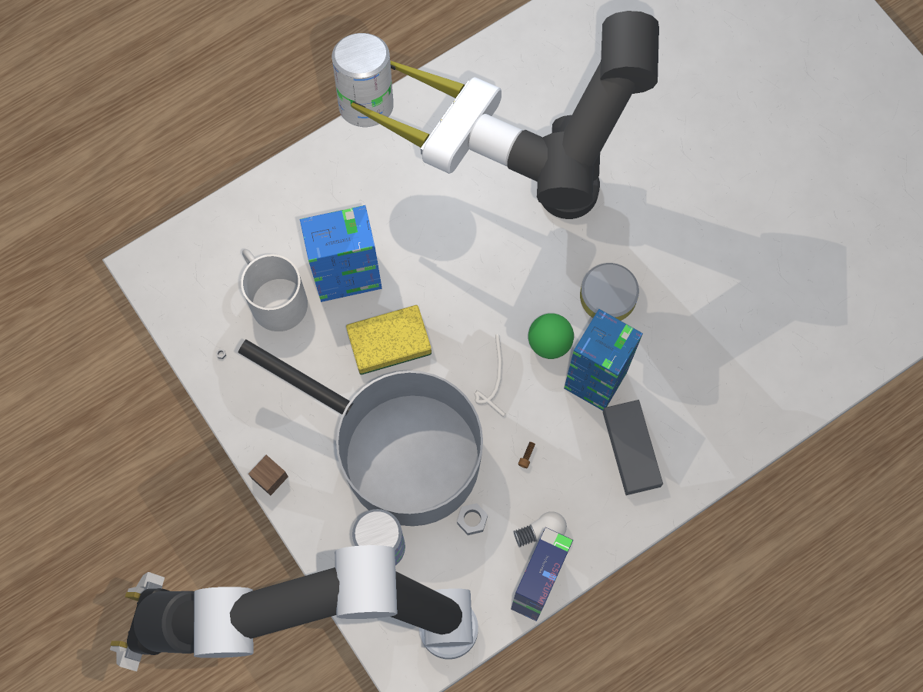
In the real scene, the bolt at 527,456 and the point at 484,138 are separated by 1.6 feet, point to point.
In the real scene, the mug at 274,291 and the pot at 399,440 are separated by 1.0 feet, point to point.
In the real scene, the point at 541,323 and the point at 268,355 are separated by 1.3 feet, point to point.
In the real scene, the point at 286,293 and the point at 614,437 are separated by 1.7 feet, point to point.
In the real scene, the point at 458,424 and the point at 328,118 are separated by 3.8 feet, point to point.
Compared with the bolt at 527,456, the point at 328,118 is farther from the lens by 3.2 feet.
